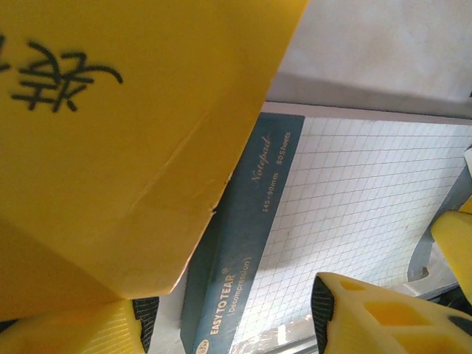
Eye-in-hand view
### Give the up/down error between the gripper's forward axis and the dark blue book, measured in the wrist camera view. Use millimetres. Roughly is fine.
Up by 14 mm

